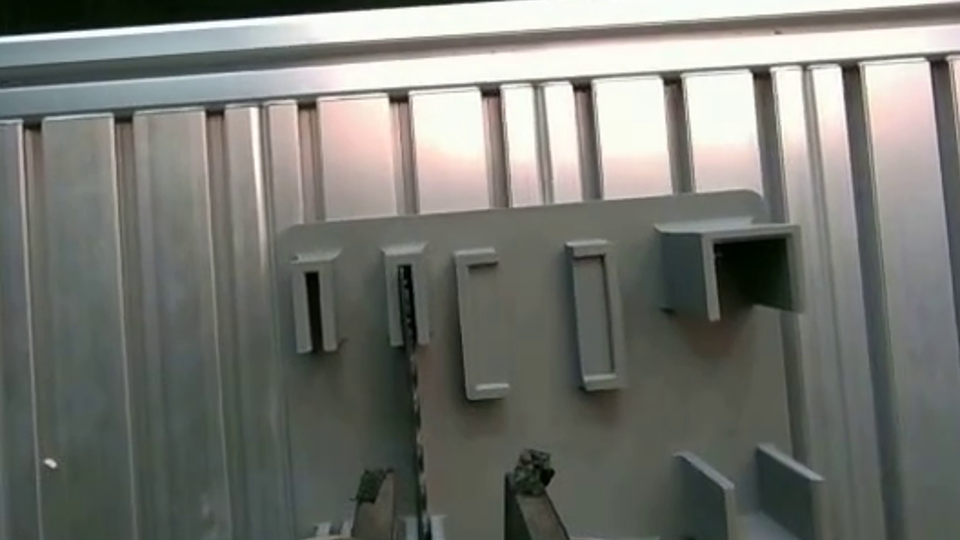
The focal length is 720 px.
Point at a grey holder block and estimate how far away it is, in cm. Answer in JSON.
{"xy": [733, 275], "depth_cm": 30.3}
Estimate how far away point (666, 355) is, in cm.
30.1
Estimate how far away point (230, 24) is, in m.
0.31
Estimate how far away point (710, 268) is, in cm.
26.5
